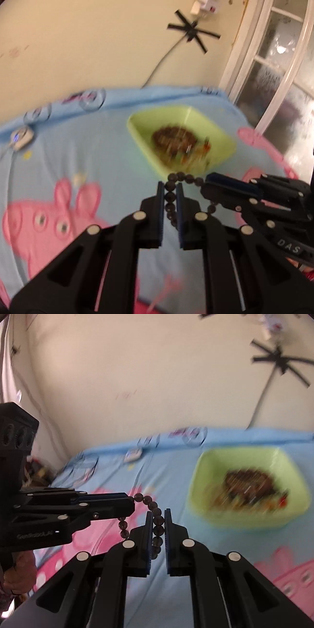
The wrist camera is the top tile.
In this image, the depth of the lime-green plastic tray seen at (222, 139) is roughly 29.3 cm.
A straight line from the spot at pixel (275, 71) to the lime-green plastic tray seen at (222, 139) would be 43.5 cm long.
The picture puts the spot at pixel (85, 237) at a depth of 5.9 cm.
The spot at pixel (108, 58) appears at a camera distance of 30.3 cm.
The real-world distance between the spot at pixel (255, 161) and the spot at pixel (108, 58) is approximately 46.0 cm.
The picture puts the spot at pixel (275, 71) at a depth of 36.6 cm.
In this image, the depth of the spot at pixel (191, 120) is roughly 34.0 cm.
